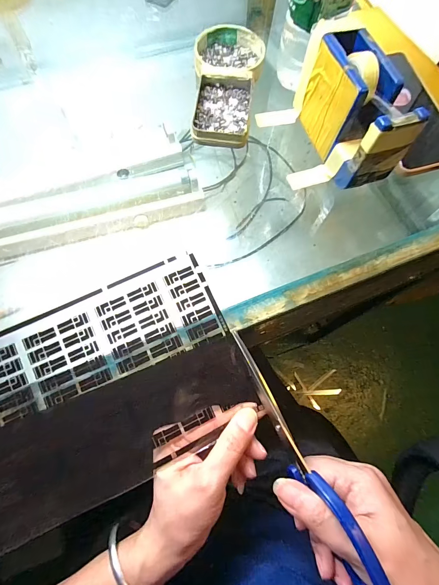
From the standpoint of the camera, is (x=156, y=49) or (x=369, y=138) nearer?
(x=369, y=138)

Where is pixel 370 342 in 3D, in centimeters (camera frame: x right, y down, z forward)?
(52.8, 17.5, 103.6)

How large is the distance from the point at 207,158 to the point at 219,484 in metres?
0.498

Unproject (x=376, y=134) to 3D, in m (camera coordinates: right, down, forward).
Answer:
(0.126, -0.127, 0.239)

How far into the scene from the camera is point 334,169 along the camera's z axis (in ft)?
0.982

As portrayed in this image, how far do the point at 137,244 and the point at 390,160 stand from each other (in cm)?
33.9

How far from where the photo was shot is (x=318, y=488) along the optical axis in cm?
19.4

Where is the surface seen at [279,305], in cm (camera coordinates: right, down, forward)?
(5.4, 1.2, 26.6)

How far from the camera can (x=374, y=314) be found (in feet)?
3.338

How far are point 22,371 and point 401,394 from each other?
3.662 ft

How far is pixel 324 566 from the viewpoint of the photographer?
203 mm

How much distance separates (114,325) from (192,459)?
0.386 ft

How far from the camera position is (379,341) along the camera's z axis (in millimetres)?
1030

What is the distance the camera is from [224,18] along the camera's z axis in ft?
2.044

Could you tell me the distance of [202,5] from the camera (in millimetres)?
602

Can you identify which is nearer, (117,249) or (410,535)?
(410,535)

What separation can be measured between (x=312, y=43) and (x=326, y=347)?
89.8 centimetres

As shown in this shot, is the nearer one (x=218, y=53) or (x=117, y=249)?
(x=218, y=53)

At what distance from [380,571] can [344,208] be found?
0.460m

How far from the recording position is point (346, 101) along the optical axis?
0.849 ft

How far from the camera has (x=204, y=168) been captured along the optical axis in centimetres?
52.3

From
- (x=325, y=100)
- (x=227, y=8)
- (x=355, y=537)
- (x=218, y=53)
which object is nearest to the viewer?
(x=355, y=537)

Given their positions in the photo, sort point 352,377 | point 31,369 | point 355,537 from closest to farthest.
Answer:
point 355,537
point 31,369
point 352,377
